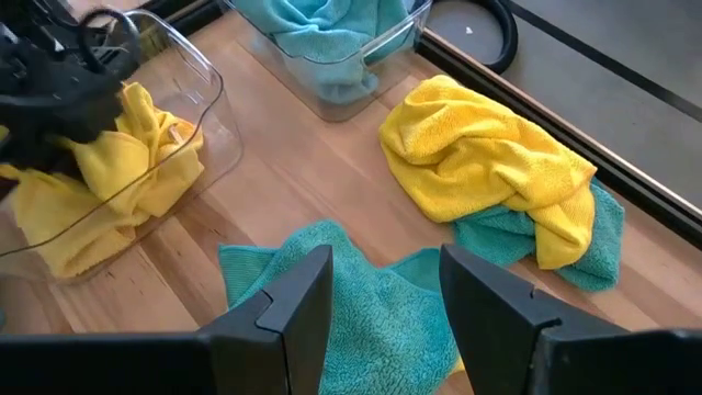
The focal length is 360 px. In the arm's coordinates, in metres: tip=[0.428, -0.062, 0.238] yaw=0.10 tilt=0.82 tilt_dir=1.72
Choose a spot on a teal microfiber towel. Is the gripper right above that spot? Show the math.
Teal microfiber towel: pixel (391, 347)
Where the gripper would land: (384, 329)
Error right in the picture ≈ 0.005 m
Error up in the picture ≈ -0.013 m
Picture right, in the arm's axes = (cos(yaw), sin(yaw)) = (cos(0.10), sin(0.10)) = (0.995, 0.100)
Picture up, in the arm's axes = (-sin(yaw), cos(yaw)) = (-0.100, 0.995)
Move = error right × picture right + error up × picture up = 0.005 × (0.995, 0.100) + (-0.013) × (-0.100, 0.995) = (0.006, -0.012) m
Target = tip + move = (0.428, -0.062) + (0.006, -0.012) = (0.434, -0.074) m
Length of the move = √(0.006² + (-0.012)²) = 0.013 m
Lined up (within 0.02 m)? 0.013 < 0.02, so yes
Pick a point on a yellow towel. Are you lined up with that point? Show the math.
Yellow towel: pixel (474, 159)
Where the gripper would land: (384, 329)
Error right in the picture ≈ 0.098 m
Error up in the picture ≈ 0.165 m
Picture right, in the arm's axes = (cos(yaw), sin(yaw)) = (cos(0.10), sin(0.10)) = (0.995, 0.100)
Picture up, in the arm's axes = (-sin(yaw), cos(yaw)) = (-0.100, 0.995)
Move = error right × picture right + error up × picture up = 0.098 × (0.995, 0.100) + 0.165 × (-0.100, 0.995) = (0.081, 0.174) m
Target = tip + move = (0.428, -0.062) + (0.081, 0.174) = (0.509, 0.112) m
Length of the move = √(0.081² + 0.174²) = 0.192 m
Lined up (within 0.02 m)? 0.192 ≥ 0.02, so no
